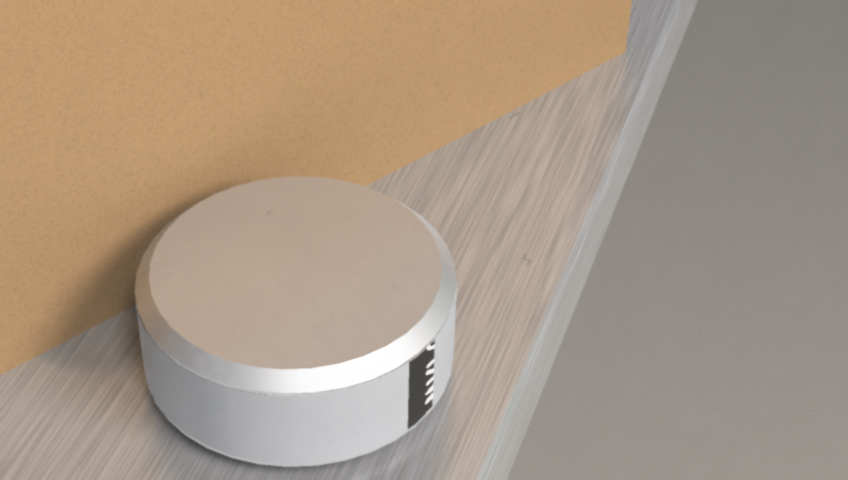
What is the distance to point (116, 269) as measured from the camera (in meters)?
0.45

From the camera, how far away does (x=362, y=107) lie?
0.48 metres

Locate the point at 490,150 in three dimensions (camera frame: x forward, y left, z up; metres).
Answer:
(0.519, -0.022, 0.029)

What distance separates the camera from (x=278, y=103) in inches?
17.97

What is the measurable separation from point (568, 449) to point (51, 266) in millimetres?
1033

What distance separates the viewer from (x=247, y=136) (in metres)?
0.46

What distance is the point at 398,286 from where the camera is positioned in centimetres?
41.5

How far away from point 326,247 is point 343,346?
1.51 inches

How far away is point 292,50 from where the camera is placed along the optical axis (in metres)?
0.45

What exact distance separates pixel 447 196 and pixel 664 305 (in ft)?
3.59

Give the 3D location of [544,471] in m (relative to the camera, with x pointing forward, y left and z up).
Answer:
(1.399, -0.106, -0.203)

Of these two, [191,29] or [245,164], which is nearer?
[191,29]

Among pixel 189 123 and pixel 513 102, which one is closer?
pixel 189 123

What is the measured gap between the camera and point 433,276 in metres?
0.42

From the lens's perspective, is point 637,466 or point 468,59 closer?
point 468,59

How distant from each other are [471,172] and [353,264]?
0.324 ft

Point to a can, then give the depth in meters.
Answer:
[297,320], 0.405 meters

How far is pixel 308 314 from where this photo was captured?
0.41 m
